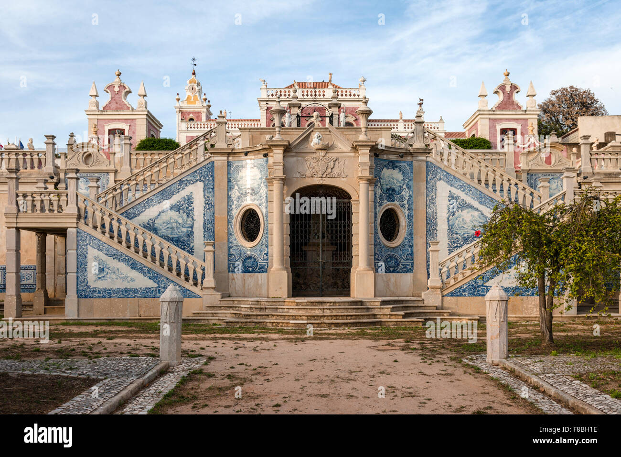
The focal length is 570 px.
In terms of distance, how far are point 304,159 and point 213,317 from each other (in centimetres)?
514

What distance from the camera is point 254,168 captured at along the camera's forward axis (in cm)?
1688

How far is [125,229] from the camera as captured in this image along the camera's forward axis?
50.3 ft

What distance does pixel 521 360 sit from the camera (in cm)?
855

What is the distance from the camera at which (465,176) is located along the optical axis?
17.1 metres

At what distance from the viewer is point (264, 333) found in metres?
12.5

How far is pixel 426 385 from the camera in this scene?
7.15 m

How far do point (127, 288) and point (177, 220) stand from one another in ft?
8.95

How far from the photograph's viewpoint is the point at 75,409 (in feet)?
18.4

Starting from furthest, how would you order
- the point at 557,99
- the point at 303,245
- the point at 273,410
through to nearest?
the point at 557,99, the point at 303,245, the point at 273,410

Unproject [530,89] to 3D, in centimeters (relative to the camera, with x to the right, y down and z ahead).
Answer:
(1410, -889, 3656)

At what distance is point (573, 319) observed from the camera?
49.5 ft

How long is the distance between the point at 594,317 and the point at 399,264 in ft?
17.6

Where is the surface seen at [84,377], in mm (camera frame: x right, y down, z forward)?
(-2874, 1897, 7250)

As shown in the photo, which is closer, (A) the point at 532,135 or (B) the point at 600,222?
(B) the point at 600,222

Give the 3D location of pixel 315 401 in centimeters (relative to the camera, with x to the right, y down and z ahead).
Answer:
(5, 191, 631)

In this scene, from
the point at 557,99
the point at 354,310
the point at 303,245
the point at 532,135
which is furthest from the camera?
the point at 557,99

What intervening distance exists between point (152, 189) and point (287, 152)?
4.27 metres

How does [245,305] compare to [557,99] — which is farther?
[557,99]

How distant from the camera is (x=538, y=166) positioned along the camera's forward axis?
1959cm

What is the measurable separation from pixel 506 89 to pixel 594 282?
29986 millimetres

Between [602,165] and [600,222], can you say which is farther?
[602,165]

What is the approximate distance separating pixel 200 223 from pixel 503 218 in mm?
9688
